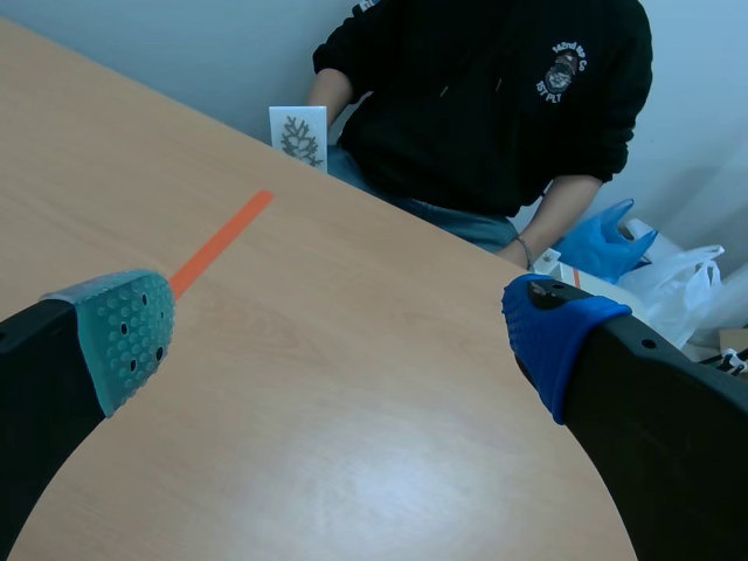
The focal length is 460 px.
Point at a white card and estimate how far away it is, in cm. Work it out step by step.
Position in the image: (297, 127)
Edge pixels: (271, 139), (326, 139)
Apparent size = 326 - 271 = 55 px
Physical size ≈ 9.7 cm
Depth = focal length · physical size / apparent size = 460 · 9.7 / 55 = 81.1 cm
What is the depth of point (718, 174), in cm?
147.2
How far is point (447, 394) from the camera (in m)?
0.487
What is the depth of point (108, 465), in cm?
32.5
